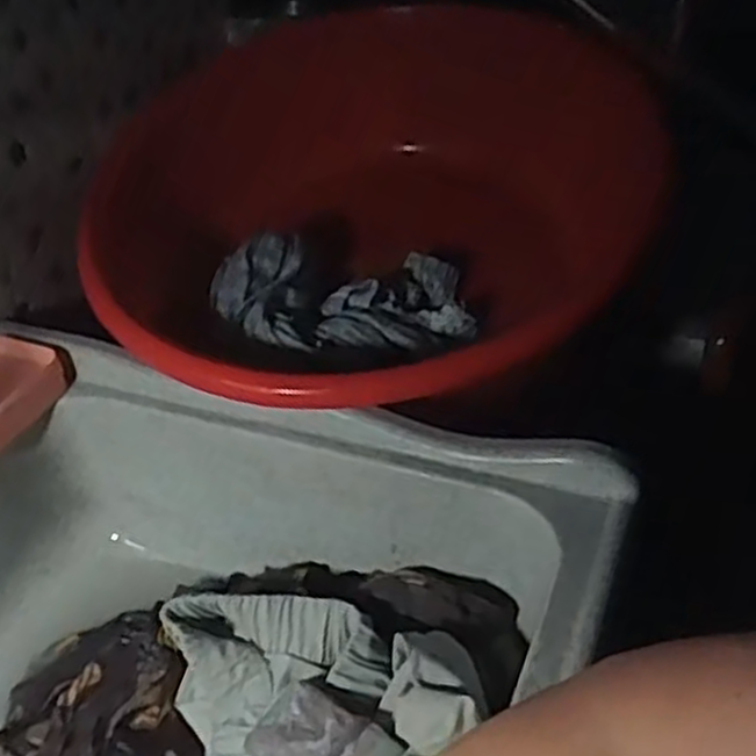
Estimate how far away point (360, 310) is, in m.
0.821
